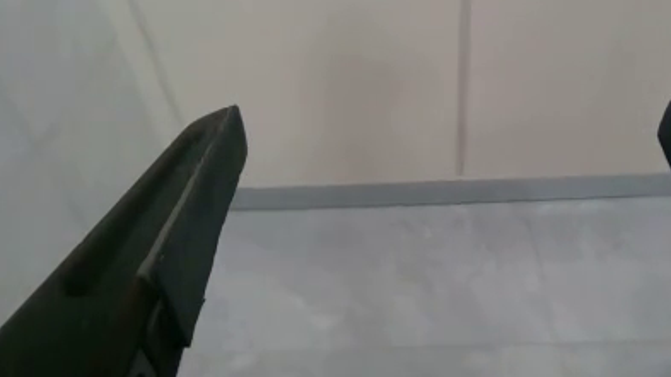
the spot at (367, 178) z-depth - 90.3 centimeters.
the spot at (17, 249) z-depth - 58.7 centimeters.
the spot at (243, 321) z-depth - 89.4 centimeters.
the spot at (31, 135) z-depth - 60.6 centimeters.
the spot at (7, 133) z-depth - 57.2 centimeters.
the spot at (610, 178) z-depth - 94.1 centimeters.
